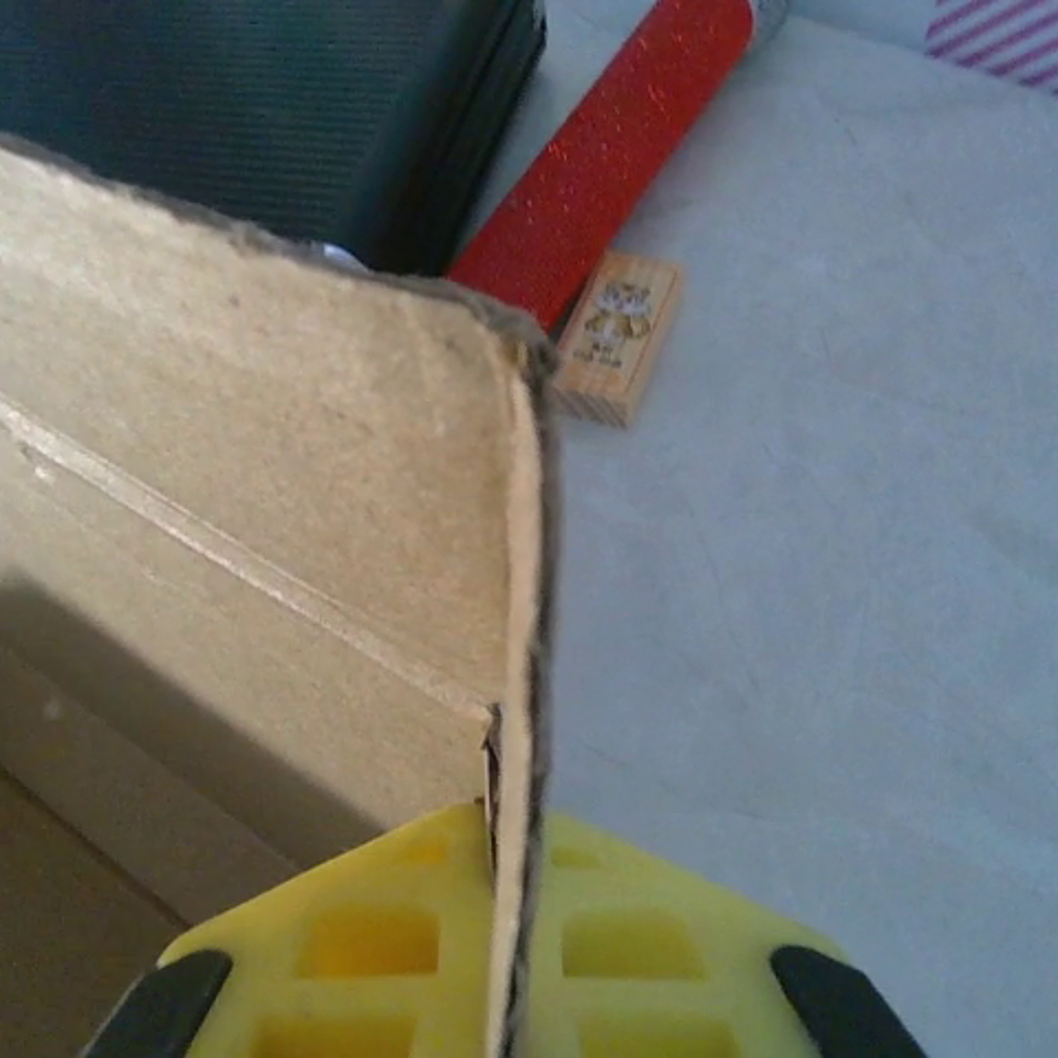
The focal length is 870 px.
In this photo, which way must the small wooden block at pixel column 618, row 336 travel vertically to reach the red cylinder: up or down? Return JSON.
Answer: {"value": "up"}
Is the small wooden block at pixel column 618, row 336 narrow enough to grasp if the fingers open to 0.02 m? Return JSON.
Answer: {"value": false}
